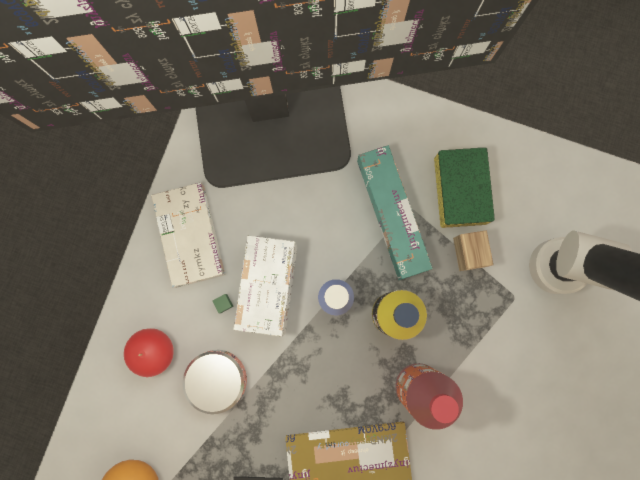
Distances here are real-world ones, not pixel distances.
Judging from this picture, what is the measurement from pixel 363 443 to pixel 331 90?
20.15 inches

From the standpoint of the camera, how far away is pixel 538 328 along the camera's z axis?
2.653 feet

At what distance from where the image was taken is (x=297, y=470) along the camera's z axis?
0.775m

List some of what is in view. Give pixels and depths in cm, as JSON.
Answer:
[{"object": "cube", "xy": [222, 303], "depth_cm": 79.6}]

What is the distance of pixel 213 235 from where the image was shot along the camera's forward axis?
80.5cm

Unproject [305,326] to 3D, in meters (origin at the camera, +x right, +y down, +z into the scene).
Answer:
(-0.021, 0.125, 0.810)

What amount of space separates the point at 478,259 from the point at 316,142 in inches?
11.33

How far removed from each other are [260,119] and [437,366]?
1.448ft

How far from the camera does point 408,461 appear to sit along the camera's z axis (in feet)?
2.545

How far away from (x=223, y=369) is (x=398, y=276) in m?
0.277

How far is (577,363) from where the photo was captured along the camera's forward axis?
0.803 metres

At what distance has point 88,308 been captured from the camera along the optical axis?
1468 millimetres

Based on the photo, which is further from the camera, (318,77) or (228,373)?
(228,373)

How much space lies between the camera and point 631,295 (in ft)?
1.875

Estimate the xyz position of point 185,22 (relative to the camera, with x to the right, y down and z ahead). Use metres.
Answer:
(-0.124, -0.200, 0.517)

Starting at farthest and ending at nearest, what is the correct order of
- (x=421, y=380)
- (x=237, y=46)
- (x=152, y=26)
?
(x=421, y=380), (x=237, y=46), (x=152, y=26)

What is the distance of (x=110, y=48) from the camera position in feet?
1.782

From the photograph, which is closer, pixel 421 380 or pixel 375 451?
pixel 421 380
